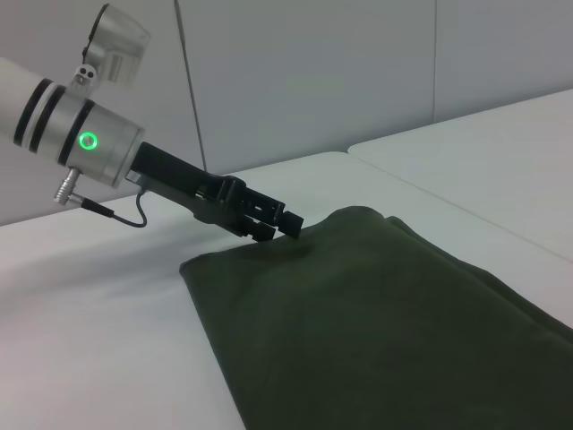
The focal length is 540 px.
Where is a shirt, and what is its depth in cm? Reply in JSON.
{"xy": [376, 331], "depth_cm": 40.3}
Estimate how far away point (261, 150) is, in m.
0.778
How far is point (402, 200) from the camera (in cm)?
62.2
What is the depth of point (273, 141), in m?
0.781
